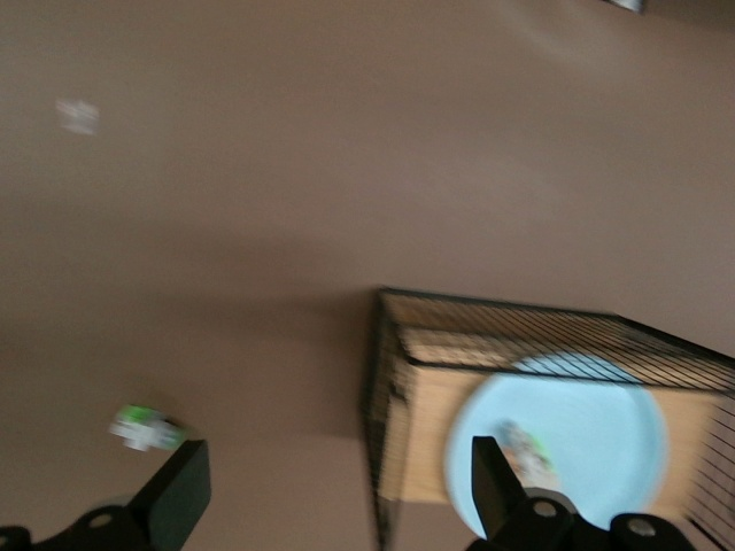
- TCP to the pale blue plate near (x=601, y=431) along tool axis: 8 inches
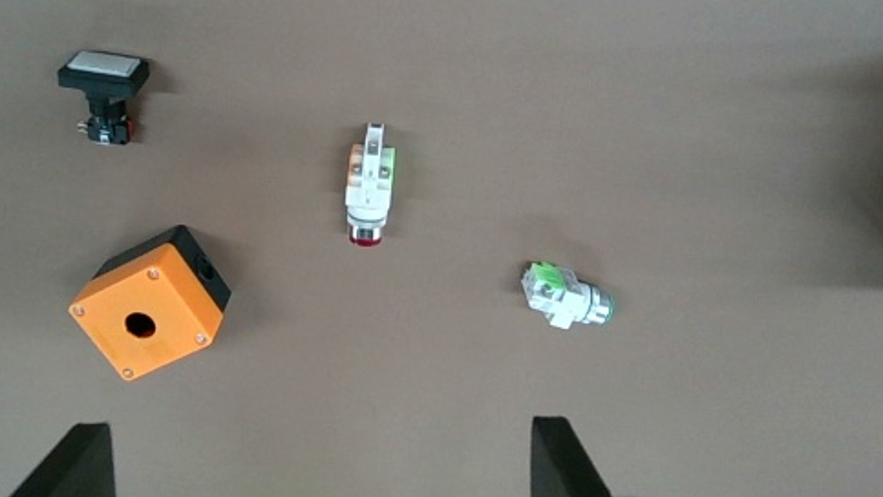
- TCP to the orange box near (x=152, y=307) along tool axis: 12 inches
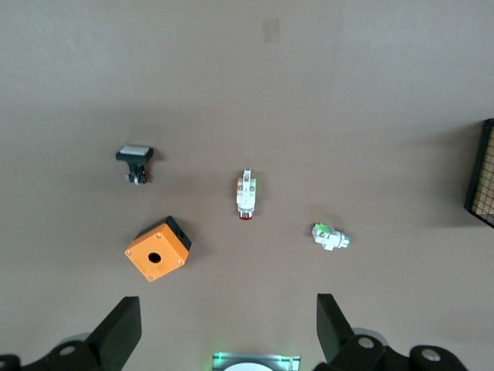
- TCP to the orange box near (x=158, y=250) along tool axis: 13 inches
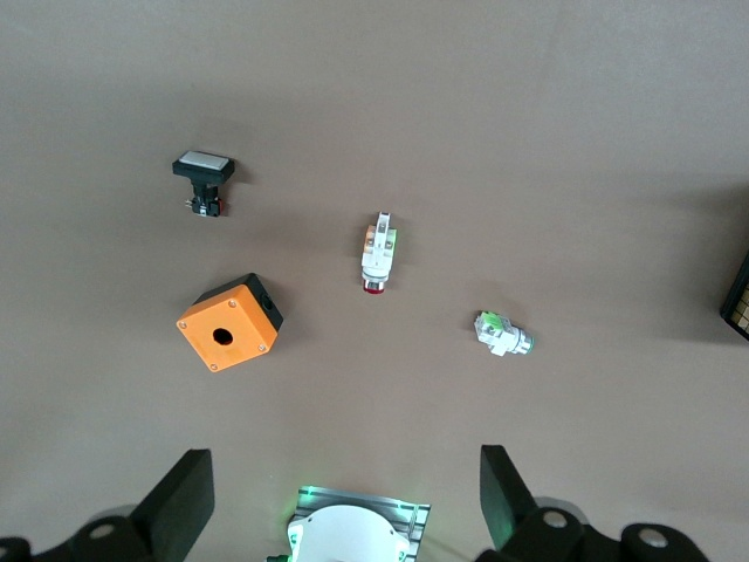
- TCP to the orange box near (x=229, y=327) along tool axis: 12 inches
